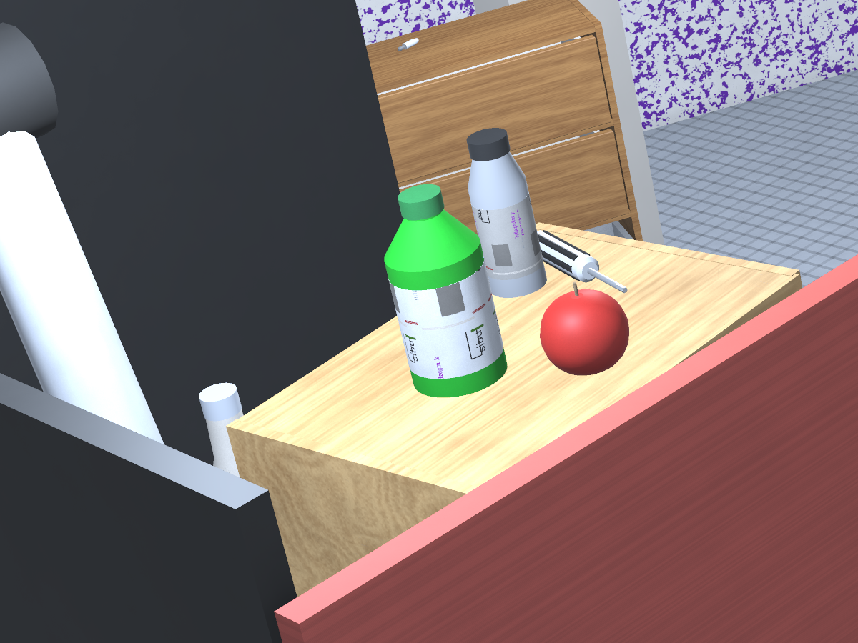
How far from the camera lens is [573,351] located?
1830mm

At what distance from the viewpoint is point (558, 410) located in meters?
1.823

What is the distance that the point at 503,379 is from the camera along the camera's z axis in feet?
6.174

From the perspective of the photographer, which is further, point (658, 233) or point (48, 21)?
point (658, 233)

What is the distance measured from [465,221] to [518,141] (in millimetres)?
124

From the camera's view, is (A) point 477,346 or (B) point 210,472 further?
(A) point 477,346

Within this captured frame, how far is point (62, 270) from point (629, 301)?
0.412 meters

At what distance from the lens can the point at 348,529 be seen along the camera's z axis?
1857 millimetres

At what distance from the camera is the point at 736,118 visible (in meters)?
4.814

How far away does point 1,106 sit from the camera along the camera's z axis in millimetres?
1796

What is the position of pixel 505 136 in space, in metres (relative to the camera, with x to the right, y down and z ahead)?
(0.056, -0.135, 1.958)

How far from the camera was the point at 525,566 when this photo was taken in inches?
53.59

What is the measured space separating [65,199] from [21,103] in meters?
0.578

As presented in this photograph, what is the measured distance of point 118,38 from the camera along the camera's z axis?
7.802ft

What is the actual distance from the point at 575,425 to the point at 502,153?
9.93 inches

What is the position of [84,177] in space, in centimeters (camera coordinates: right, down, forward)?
(-30.5, -12.7, 238.6)

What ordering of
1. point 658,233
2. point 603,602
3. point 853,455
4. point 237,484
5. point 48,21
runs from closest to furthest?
point 237,484
point 603,602
point 853,455
point 48,21
point 658,233
